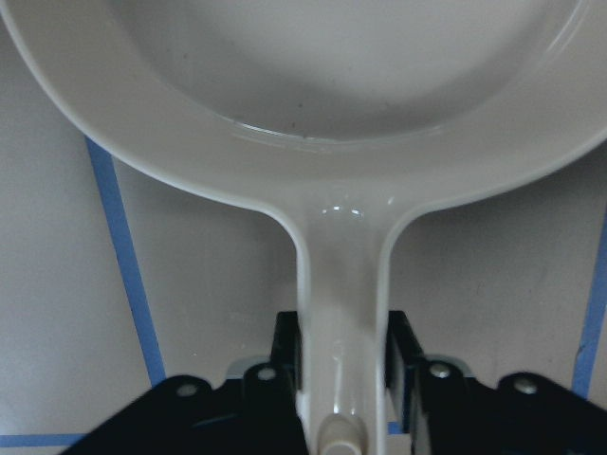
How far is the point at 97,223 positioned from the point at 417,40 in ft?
0.551

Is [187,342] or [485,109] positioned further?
[187,342]

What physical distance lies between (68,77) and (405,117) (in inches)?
5.10

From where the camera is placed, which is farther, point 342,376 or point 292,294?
point 292,294

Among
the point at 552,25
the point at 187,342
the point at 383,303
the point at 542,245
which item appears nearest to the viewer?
the point at 383,303

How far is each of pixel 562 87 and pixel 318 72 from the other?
0.095 metres

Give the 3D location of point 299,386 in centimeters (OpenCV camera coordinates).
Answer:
(-0.4, 5.3, 14.8)

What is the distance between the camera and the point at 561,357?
0.242 m

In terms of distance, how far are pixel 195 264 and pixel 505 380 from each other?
15.7 cm

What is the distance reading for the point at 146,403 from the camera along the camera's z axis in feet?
0.320

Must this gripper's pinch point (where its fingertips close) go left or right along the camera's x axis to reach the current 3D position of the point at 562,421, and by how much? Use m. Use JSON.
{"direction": "right", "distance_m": 0.040}

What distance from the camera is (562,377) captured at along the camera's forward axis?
0.247 m

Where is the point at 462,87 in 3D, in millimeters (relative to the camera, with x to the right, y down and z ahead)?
(64, -59, 188)

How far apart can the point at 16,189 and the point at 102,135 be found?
0.318 feet

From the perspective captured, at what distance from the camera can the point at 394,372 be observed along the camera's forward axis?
13.7 cm

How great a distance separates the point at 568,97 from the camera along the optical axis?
162 mm

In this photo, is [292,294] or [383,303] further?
[292,294]

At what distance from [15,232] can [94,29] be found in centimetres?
11.2

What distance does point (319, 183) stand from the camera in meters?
0.163

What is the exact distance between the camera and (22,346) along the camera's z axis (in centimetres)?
24.1

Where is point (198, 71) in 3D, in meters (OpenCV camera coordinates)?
(-0.047, -0.064, 0.184)

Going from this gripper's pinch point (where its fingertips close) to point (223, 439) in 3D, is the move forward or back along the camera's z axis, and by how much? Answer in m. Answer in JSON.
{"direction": "back", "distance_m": 0.061}

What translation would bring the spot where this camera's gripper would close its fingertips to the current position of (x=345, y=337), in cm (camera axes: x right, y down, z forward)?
(0.0, 0.0, -0.5)

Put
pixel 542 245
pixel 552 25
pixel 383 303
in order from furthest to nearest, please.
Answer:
pixel 542 245, pixel 552 25, pixel 383 303

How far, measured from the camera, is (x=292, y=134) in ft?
0.642

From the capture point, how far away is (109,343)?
0.788 ft

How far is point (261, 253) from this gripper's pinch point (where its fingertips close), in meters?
0.075
